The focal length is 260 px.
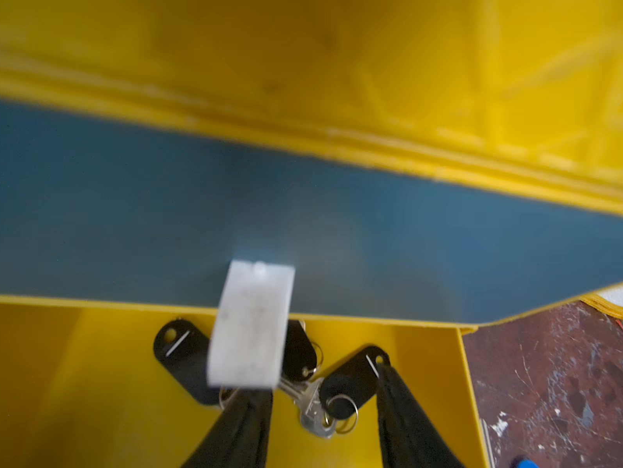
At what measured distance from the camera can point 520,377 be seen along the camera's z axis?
0.184 metres

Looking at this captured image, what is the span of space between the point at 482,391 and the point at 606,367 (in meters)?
0.127

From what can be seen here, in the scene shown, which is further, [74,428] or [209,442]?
[74,428]

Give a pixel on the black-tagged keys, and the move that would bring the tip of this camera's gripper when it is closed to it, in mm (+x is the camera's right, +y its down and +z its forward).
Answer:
[349,381], offset (18, 31, 58)

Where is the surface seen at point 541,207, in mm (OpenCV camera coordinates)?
(41, -4, 44)

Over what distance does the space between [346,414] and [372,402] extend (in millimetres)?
17

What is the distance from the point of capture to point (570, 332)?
21.2cm

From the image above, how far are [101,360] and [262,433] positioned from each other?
4.19 inches

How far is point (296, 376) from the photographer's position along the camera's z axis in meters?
0.150

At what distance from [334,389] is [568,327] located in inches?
8.54

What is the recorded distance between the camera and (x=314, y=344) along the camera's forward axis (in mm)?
160

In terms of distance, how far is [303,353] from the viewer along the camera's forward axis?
156mm

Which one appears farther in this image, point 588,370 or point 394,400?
point 588,370

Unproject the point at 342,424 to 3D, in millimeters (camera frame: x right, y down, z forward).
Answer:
(17, 98, 144)

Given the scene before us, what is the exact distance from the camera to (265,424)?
88mm

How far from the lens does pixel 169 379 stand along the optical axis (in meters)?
0.140

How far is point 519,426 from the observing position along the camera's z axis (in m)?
0.168

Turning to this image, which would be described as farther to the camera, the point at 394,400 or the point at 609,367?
the point at 609,367
